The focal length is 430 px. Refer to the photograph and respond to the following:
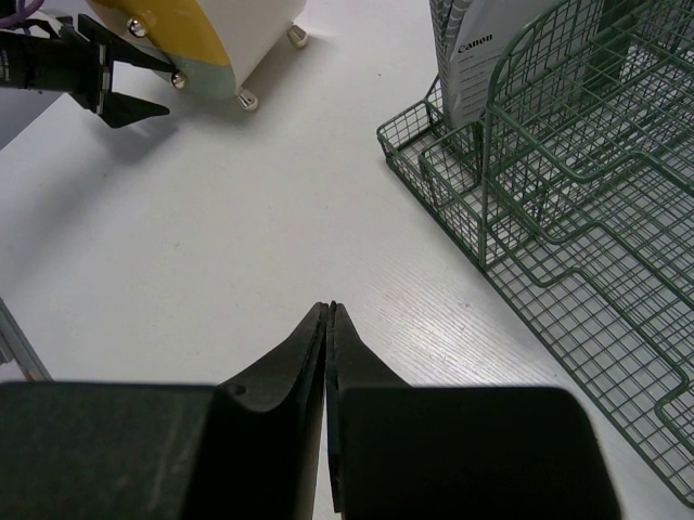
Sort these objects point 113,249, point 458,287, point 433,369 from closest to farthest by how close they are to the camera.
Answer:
point 433,369 → point 458,287 → point 113,249

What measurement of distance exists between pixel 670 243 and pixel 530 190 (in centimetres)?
12.5

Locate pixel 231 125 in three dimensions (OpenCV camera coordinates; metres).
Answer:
(-0.158, -0.193, 0.577)

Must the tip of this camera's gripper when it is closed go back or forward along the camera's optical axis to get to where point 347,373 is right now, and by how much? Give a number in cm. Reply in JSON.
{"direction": "back", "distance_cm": 6.4}

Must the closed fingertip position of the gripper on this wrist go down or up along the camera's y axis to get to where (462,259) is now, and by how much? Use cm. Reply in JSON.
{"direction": "up", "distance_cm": 2.3}

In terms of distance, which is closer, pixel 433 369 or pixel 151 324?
pixel 433 369

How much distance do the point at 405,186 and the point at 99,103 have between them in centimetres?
38.3

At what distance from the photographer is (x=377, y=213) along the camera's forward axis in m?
0.45

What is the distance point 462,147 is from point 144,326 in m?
0.40

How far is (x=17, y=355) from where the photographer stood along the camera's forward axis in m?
0.50

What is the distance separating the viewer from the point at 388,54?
554mm

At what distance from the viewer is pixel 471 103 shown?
1.318 feet

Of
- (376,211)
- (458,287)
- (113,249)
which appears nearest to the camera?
(458,287)

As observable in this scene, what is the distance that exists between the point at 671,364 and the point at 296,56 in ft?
1.86

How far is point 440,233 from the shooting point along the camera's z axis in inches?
16.75

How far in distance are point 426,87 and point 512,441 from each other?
54.1 cm

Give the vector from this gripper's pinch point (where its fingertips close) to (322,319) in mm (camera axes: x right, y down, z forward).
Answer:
(-1, -1, -21)

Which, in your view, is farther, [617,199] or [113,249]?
[113,249]

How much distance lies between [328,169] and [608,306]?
319mm

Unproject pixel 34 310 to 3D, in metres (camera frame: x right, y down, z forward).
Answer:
(-0.394, 0.055, 0.528)

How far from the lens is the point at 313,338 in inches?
4.24

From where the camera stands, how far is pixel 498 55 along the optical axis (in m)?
0.36

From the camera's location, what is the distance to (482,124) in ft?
1.19

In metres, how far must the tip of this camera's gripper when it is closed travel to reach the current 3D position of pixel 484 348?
0.26

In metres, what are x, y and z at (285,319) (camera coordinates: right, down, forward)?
(-0.062, 0.053, 0.430)

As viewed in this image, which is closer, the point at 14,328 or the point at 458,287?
the point at 458,287

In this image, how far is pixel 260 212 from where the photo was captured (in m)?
0.50
